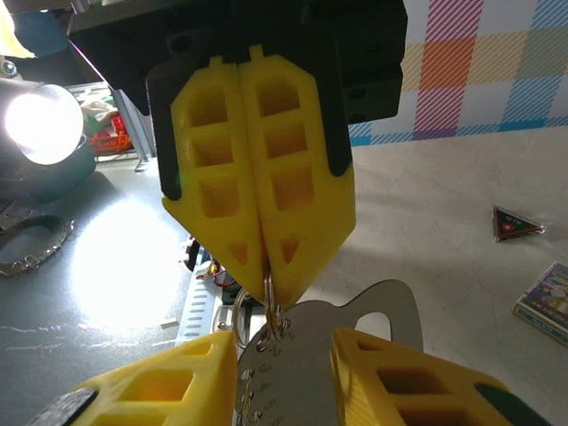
320 mm — is the spot at (426, 140) closer than that to the camera? True or false?
Answer: False
Of the two, the spot at (323, 257) and the spot at (97, 93), which is closest to the camera?
Answer: The spot at (323, 257)
please estimate depth for the spot at (375, 57)
Answer: 128 mm
What's the camera depth reading for the spot at (462, 83)?
Answer: 682 mm
What depth does the camera see the spot at (170, 233) at?
Answer: 567 mm
